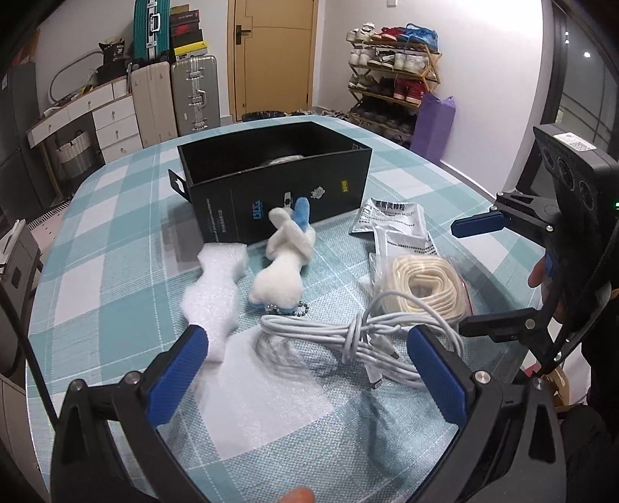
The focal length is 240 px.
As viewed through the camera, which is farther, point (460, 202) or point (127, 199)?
point (460, 202)

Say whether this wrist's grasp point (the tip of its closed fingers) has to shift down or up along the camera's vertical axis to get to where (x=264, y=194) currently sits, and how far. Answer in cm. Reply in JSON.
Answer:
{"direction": "up", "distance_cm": 8.6}

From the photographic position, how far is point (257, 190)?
0.180 metres

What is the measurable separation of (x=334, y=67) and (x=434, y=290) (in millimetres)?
2539

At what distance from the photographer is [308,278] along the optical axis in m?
0.191

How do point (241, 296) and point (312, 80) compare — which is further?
point (312, 80)

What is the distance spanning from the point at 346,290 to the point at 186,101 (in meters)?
1.838

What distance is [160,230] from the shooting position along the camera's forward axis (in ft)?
0.729

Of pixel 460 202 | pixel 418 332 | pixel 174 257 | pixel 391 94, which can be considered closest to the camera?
pixel 418 332

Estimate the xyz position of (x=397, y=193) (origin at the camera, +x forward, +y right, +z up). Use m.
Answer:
(0.302, 0.122, 0.088)

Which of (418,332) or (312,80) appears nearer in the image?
(418,332)

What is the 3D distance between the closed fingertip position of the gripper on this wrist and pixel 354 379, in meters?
0.052

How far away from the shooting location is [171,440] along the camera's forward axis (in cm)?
9.3

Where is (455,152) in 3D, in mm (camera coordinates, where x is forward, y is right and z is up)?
(1249, 979, 696)

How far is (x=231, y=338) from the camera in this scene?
15.0 cm

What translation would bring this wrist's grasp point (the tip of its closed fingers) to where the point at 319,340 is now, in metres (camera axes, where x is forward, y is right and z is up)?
(-0.004, 0.006, -0.012)

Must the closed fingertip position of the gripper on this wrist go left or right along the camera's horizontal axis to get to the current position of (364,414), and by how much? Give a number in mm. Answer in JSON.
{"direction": "right", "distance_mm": 34}

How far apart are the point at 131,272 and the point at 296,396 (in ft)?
0.599

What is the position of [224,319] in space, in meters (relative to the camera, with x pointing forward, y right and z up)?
(0.140, -0.053, -0.039)

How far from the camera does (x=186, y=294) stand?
0.472 feet

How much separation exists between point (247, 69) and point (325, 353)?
2.481 meters

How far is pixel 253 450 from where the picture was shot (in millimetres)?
98

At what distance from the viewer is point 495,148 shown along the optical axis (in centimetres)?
99.0

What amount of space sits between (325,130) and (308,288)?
0.647ft

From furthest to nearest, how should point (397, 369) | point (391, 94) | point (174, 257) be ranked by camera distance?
1. point (391, 94)
2. point (174, 257)
3. point (397, 369)

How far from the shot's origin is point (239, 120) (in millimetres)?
2050

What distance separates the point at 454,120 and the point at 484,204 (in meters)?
1.311
